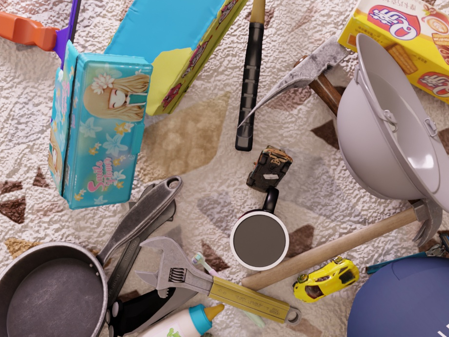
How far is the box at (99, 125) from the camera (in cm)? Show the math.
Opposite edges: (105, 54), (83, 208)
Actual size ≈ 22.6 cm
Apparent size = √((105 - 83)² + (208 - 54)²) = 156 px
Focal length ≈ 450 px
Depth = focal length · actual size / apparent size = 450 · 22.6 / 156 = 65.2 cm
